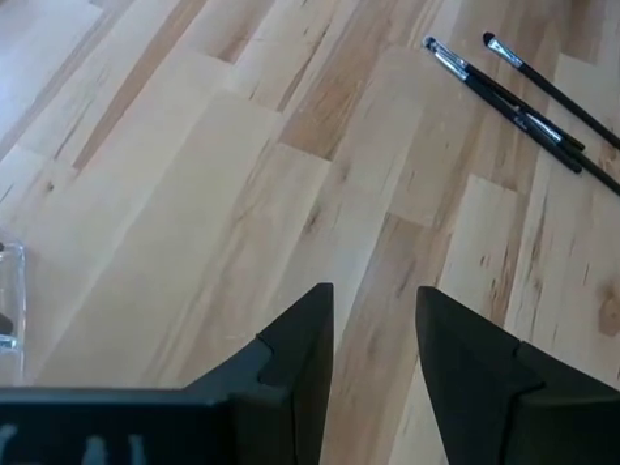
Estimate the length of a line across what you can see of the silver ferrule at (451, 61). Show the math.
Real size ~ 4.4 cm
Endpoints: (425, 39), (468, 75)
Apparent size = sqrt((468 - 425)**2 + (75 - 39)**2) = 56 px
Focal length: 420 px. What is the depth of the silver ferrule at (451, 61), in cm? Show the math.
Depth = focal length * real size / apparent size = 420 * 4.4 / 56 = 33.0 cm
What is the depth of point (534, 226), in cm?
27.5
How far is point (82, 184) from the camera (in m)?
0.24
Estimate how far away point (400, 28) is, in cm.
32.6
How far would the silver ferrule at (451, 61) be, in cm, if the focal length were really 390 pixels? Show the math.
Depth = focal length * real size / apparent size = 390 * 4.4 / 56 = 30.6 cm
